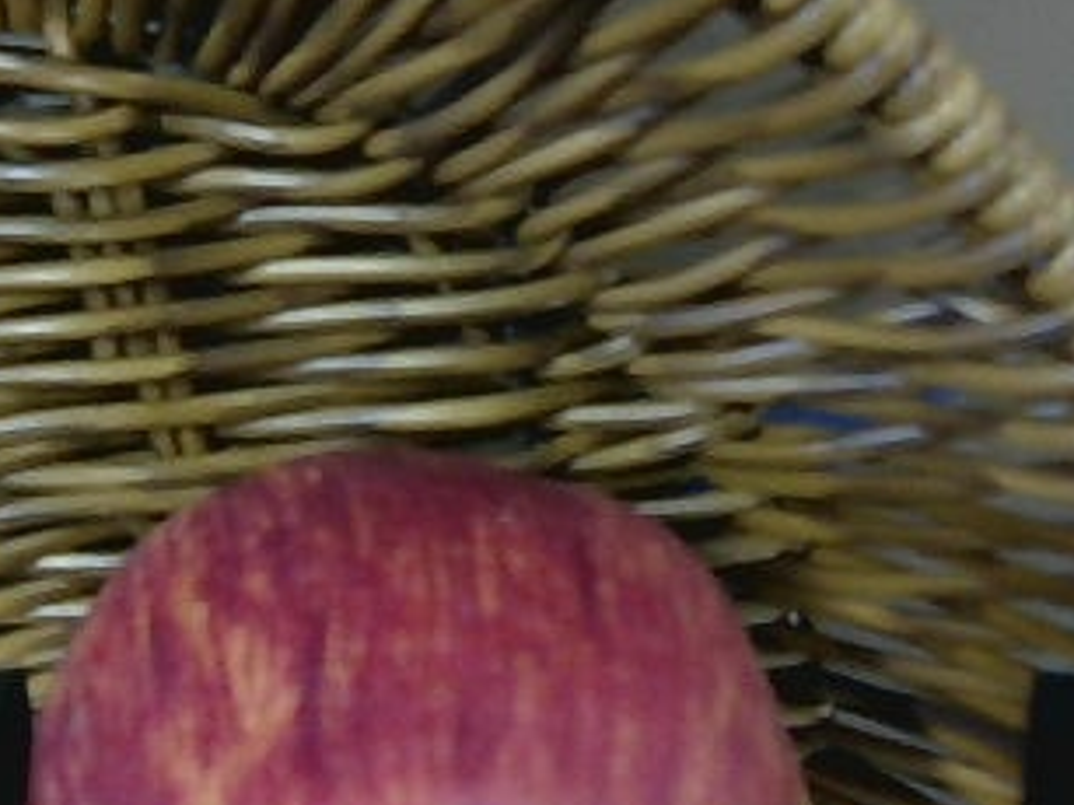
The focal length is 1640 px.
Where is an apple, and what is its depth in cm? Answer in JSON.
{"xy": [421, 747], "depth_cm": 11.3}
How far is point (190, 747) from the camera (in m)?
0.118
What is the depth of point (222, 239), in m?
0.171
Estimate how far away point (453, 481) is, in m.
0.134
